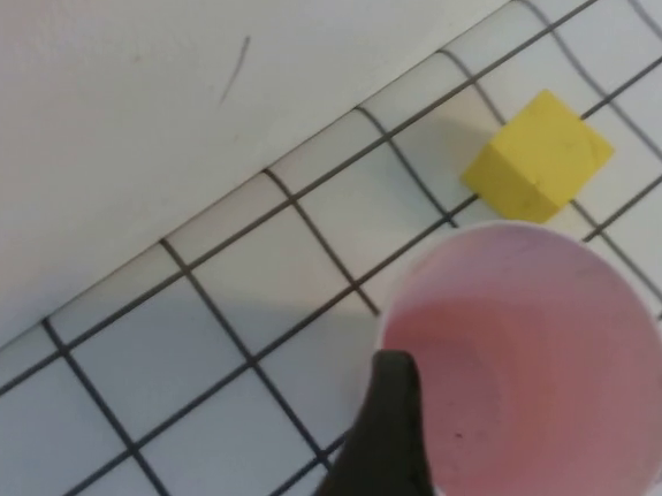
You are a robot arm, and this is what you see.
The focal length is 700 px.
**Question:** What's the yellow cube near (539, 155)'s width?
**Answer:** 5 cm

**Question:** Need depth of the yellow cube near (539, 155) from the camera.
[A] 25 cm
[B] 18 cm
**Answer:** [A] 25 cm

